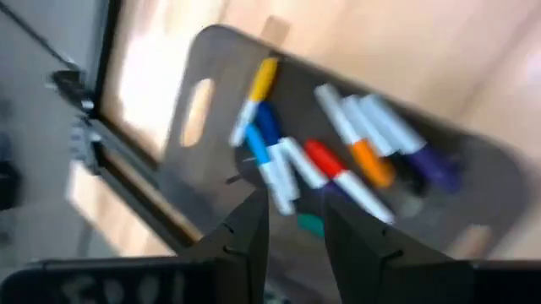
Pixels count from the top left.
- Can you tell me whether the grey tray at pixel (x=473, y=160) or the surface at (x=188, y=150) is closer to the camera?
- The grey tray at pixel (x=473, y=160)
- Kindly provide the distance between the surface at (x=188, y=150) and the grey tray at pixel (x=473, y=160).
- 26.1 cm
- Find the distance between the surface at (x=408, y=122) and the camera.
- 19.8 cm
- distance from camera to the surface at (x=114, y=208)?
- 39.2 cm
